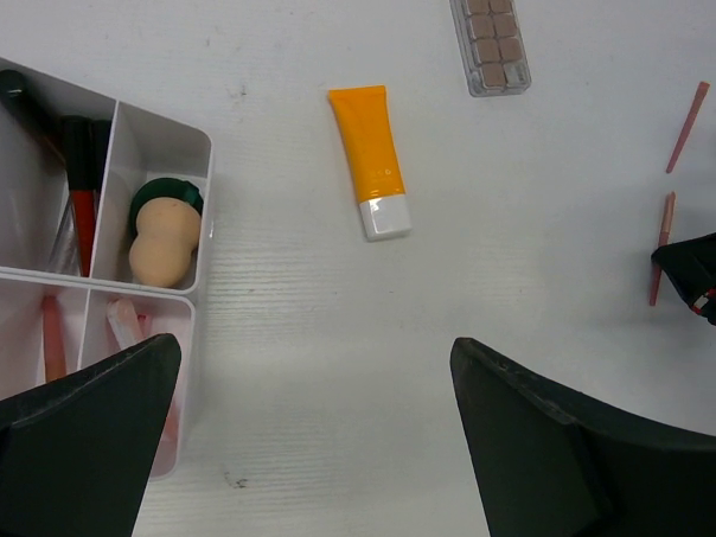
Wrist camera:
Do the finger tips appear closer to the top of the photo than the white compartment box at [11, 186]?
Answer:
No.
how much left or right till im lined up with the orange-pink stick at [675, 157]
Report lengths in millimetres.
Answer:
I'd say 315 mm to the right.
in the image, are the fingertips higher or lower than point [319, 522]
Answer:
In the image, the fingertips appear higher than point [319, 522].
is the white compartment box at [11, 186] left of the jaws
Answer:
Yes
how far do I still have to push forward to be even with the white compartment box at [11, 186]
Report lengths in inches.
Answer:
Roughly 4.1 in ahead of the tips.
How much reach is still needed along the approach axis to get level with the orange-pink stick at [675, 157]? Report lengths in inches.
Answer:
The orange-pink stick at [675, 157] is 10.9 in ahead.
